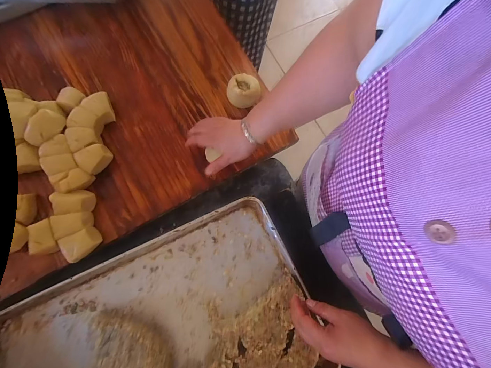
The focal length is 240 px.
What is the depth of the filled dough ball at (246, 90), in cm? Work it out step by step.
Opposite edges: (243, 73), (243, 108)
Actual span ~ 8.2 cm
Span in the image = 108 - 73 = 35 px
Depth = focal length * actual span / span in the image = 240 * 8.2 / 35 = 56.2 cm
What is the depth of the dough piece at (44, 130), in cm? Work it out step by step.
Opposite edges: (28, 142), (60, 114)
Actual span ~ 8.7 cm
Span in the image = sqrt((60 - 28)**2 + (142 - 114)**2) = 43 px
Depth = focal length * actual span / span in the image = 240 * 8.7 / 43 = 48.6 cm
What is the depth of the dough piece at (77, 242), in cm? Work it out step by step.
Opposite edges: (62, 254), (101, 234)
Actual span ~ 8.6 cm
Span in the image = sqrt((101 - 62)**2 + (254 - 234)**2) = 44 px
Depth = focal length * actual span / span in the image = 240 * 8.6 / 44 = 46.9 cm
